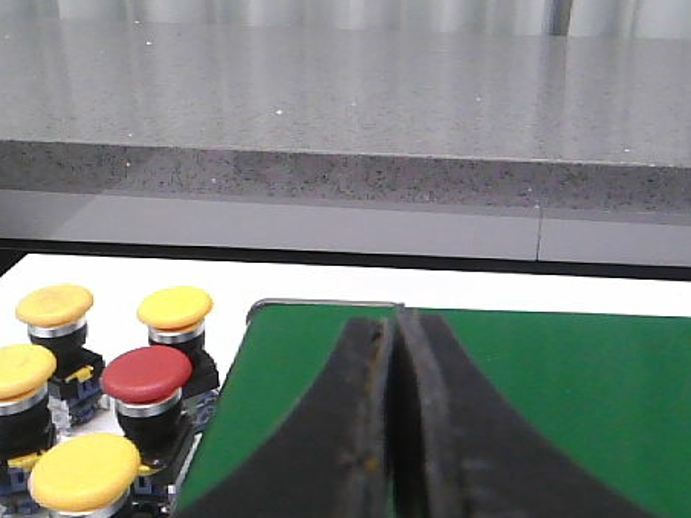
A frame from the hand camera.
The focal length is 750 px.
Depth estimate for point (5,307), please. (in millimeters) 550
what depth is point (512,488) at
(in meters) 0.070
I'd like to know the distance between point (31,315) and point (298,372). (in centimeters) 14.9
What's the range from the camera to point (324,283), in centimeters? 58.3
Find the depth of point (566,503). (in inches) 2.6
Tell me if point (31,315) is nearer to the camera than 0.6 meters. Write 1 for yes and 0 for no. 1
